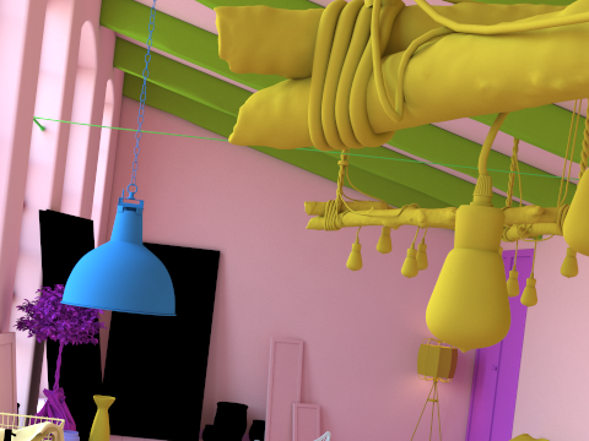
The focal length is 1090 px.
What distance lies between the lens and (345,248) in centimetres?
1280

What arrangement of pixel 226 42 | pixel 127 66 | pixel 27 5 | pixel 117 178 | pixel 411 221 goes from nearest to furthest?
pixel 226 42, pixel 27 5, pixel 411 221, pixel 127 66, pixel 117 178

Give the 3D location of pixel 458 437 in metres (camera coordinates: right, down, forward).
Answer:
(1.95, 2.59, 12.84)

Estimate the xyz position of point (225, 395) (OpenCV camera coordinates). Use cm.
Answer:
(-81, 204, 1257)

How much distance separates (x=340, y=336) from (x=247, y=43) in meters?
11.4

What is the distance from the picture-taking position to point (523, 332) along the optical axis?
11.3m

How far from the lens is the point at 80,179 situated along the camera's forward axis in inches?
362

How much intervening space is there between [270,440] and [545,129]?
626 centimetres

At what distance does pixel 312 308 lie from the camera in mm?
12730

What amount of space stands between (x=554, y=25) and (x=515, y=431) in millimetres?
10427

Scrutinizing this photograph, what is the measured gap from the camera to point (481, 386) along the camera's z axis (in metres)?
12.6

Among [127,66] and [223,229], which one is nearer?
[127,66]

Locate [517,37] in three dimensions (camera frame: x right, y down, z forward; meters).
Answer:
(0.24, -0.20, 1.21)

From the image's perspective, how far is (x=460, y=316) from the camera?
4.17ft

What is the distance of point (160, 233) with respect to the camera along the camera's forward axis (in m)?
12.6

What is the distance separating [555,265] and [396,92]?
9.63 meters

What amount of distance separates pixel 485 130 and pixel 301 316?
4.64m

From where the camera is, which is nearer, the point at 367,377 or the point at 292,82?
the point at 292,82

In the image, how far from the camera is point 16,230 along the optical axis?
5754mm

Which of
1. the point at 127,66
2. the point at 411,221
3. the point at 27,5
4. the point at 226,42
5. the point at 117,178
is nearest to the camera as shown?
the point at 226,42

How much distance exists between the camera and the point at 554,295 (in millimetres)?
10542

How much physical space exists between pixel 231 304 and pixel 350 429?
6.69 feet

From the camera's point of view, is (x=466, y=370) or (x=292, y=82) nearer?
(x=292, y=82)
